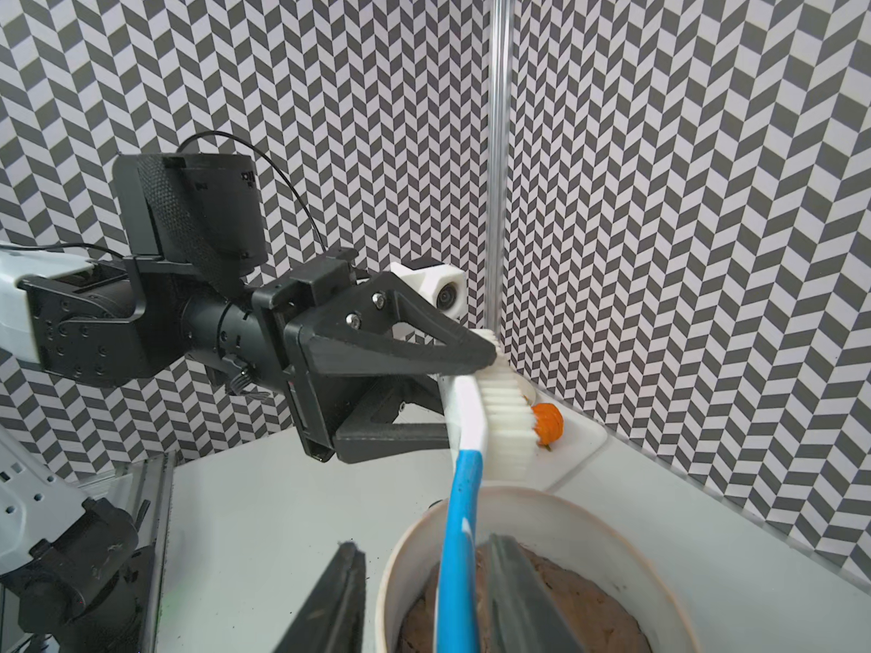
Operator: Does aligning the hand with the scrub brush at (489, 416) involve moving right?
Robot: yes
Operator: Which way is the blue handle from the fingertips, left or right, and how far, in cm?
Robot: right 0.6 cm
